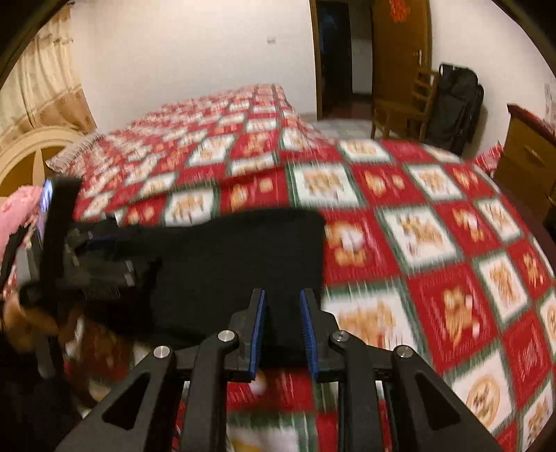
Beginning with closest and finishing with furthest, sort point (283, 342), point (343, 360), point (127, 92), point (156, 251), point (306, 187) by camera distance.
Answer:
point (343, 360) → point (283, 342) → point (156, 251) → point (306, 187) → point (127, 92)

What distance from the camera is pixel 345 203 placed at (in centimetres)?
24.3

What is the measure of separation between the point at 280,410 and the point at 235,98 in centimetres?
102.0

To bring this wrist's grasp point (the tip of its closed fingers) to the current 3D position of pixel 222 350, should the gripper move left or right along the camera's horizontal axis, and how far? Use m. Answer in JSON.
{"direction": "left", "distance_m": 0.022}

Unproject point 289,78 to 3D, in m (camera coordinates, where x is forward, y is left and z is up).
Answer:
(1.816, -0.101, 1.725)

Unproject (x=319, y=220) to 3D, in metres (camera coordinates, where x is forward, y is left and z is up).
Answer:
(0.198, -0.037, 0.018)

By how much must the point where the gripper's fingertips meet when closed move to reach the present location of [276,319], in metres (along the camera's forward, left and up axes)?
(0.011, 0.004, -0.018)

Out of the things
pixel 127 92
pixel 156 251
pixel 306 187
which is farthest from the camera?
pixel 127 92

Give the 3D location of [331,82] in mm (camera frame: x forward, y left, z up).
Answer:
(2925, -894, 2750)

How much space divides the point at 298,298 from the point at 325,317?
0.06 metres

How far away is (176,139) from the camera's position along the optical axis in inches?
21.26

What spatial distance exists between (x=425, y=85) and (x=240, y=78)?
179.1 cm

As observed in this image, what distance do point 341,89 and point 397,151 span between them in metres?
3.84

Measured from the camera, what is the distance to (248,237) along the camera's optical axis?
188 mm

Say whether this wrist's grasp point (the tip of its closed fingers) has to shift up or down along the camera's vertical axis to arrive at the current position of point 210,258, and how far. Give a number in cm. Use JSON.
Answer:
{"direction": "up", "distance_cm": 2.1}

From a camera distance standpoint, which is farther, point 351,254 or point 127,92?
point 127,92

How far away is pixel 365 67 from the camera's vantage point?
2.76m

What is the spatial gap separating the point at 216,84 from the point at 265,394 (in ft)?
7.99

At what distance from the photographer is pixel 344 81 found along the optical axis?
2.94 metres

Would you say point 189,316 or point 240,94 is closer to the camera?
point 189,316

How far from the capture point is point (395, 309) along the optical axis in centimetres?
15.1

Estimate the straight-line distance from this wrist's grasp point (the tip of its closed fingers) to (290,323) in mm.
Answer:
23

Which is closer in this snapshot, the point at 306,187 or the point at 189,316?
the point at 189,316

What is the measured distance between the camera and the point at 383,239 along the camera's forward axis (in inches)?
8.00

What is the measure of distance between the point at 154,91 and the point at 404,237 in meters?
2.52

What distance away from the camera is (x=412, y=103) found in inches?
54.21

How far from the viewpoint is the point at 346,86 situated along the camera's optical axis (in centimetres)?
302.3
